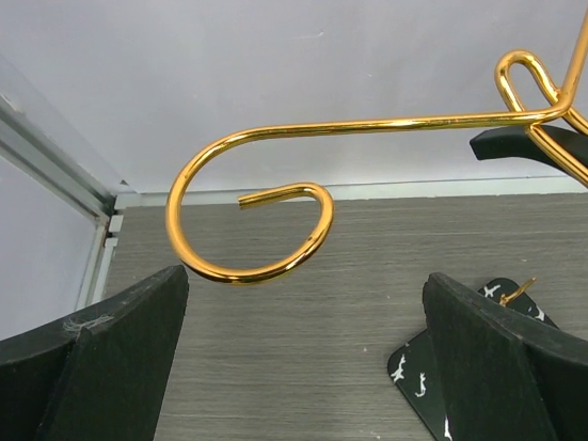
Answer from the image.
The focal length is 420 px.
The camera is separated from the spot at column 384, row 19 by 28 cm.
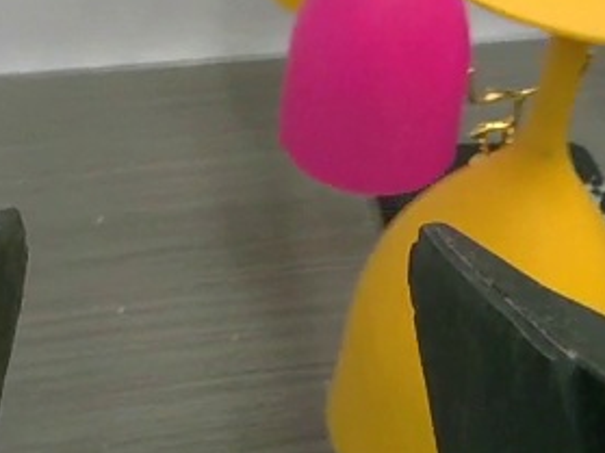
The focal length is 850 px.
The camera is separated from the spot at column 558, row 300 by 11 cm.
